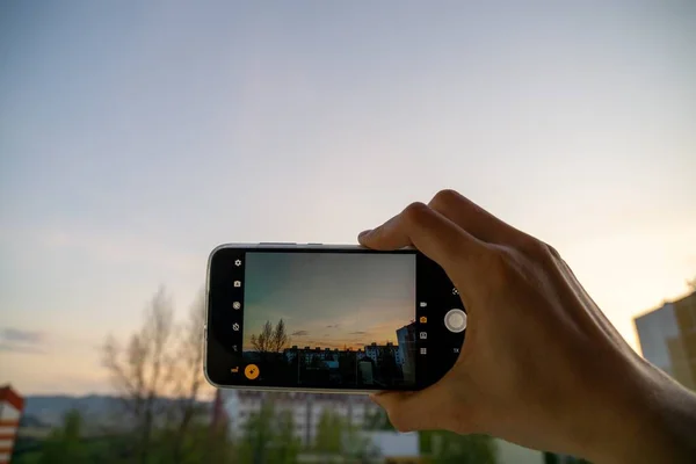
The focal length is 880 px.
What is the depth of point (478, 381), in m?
0.387
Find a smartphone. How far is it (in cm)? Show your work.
Pixel: (330, 318)
Edge pixels: (209, 313), (464, 325)
Size in the image = sqrt((464 - 209)^2 + (325 - 313)^2) = 255 px
Actual size ≈ 13.3 cm
Distance = focal length * actual size / size in the image = 880 * 13.3 / 255 = 45.9 cm
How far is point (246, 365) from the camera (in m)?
0.452
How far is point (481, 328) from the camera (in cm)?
37.9
